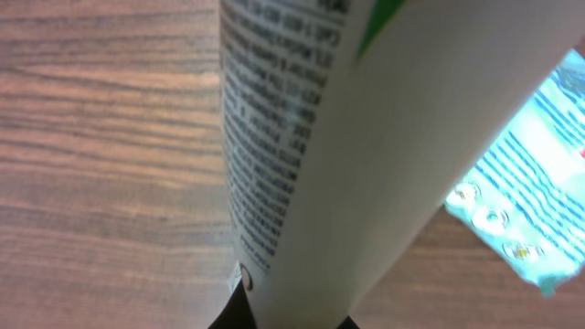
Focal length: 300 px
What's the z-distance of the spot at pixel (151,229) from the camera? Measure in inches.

6.2 in

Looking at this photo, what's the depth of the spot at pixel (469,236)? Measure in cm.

14.6 cm

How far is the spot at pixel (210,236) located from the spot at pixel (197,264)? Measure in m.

0.021 m

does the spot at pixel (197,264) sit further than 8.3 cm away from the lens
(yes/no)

yes

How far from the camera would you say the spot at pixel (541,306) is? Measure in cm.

15.7 cm

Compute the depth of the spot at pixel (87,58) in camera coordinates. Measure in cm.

12.8 cm

